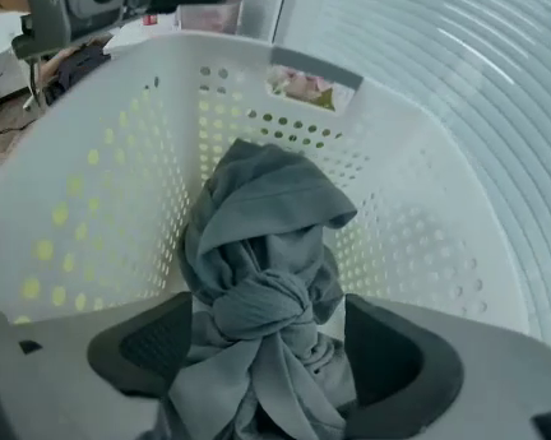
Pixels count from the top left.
Q1. distance camera the grey garment at pixel x=263, y=255
In centimeters, please.
A1. About 15.7 cm from the camera.

Q2. If you measured straight from the point at x=327, y=91 to the grey garment at pixel x=263, y=255 with a ruler, what would you get? In centimeters, please.
A2. 15.4 cm or so.

Q3. What's the as-the-crow-flies distance from the point at x=364, y=147 to the point at x=248, y=107? In centimeters, please.
A3. It's about 13.0 cm.

Q4. Need to know how much deeper the point at x=347, y=63 is than the point at x=228, y=93. In centimeters, please.
A4. 18.9 cm behind.

